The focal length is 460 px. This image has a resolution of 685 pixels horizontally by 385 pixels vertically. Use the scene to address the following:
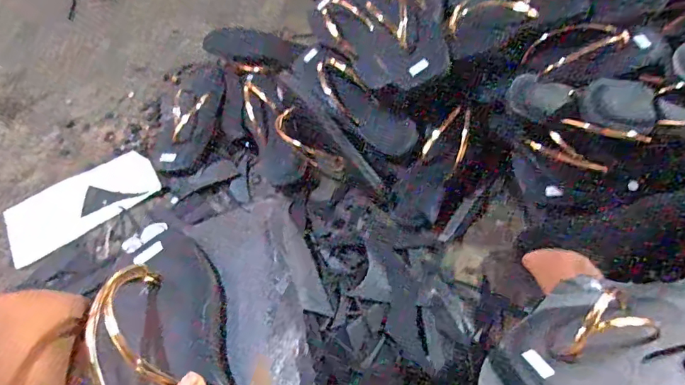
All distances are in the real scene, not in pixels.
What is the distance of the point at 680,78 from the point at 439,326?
1.411 ft

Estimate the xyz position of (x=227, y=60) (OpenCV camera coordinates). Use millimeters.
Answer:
(-198, -228, 792)

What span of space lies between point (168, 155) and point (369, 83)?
34.4 cm

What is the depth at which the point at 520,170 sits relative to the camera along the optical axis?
2.120 feet

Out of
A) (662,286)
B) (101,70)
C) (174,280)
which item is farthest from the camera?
(101,70)

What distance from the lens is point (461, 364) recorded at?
52.5 centimetres

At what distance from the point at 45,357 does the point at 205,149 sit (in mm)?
474

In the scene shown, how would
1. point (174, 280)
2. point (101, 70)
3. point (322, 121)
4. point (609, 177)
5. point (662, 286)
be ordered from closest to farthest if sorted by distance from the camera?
point (174, 280) → point (662, 286) → point (609, 177) → point (322, 121) → point (101, 70)

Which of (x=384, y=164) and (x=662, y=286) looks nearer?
(x=662, y=286)

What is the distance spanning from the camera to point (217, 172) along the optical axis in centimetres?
73.5

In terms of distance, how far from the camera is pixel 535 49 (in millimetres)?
635

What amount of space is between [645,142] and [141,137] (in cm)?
77.8

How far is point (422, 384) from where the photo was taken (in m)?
0.513

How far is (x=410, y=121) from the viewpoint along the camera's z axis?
66.6 centimetres

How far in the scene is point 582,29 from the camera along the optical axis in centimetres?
63.0

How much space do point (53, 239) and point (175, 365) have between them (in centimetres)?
53.7

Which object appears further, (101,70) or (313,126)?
(101,70)

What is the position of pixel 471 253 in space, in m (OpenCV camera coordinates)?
(0.179, 0.085, 0.633)

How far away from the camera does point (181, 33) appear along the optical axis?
945mm

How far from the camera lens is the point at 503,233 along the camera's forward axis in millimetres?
643

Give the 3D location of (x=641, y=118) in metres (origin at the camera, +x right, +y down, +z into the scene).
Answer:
(0.384, -0.095, 0.588)

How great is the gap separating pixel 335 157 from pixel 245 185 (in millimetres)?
149

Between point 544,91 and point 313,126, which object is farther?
point 313,126
